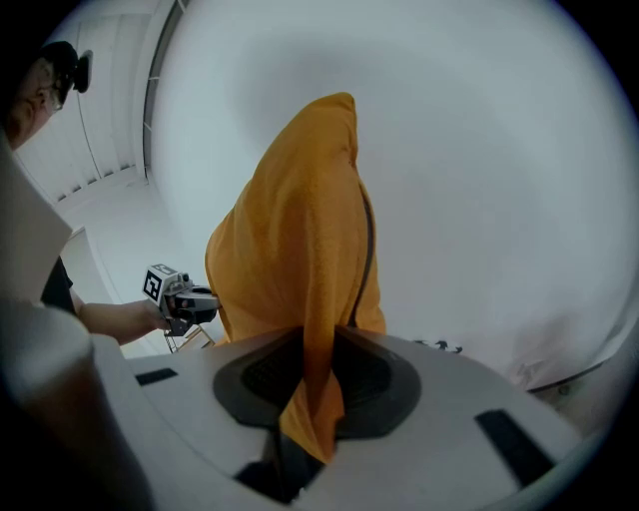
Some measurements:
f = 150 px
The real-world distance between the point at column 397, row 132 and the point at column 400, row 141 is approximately 0.6 inches.
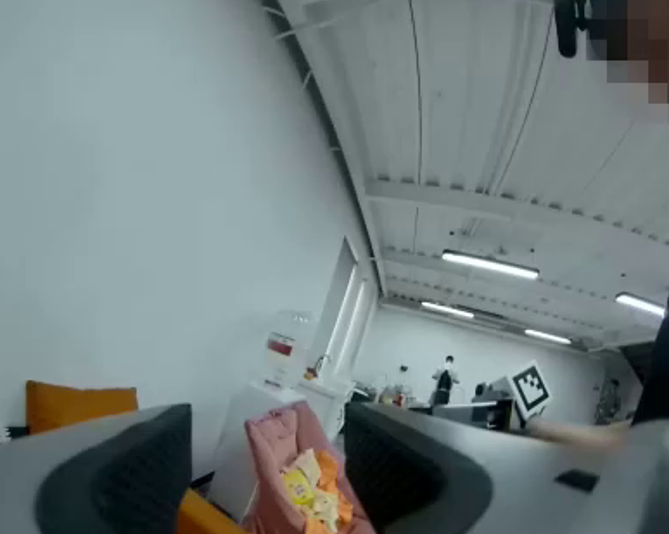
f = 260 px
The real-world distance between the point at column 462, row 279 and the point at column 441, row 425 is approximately 200.6 inches.
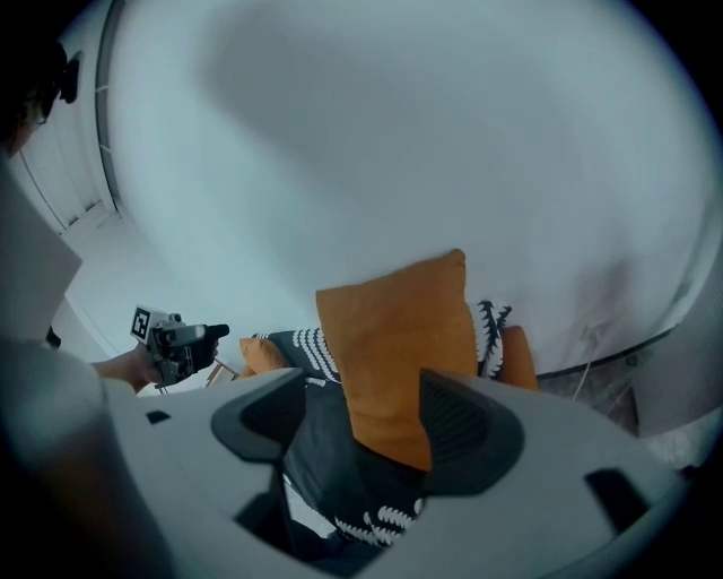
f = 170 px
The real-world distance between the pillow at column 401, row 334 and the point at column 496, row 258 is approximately 8.6 inches.
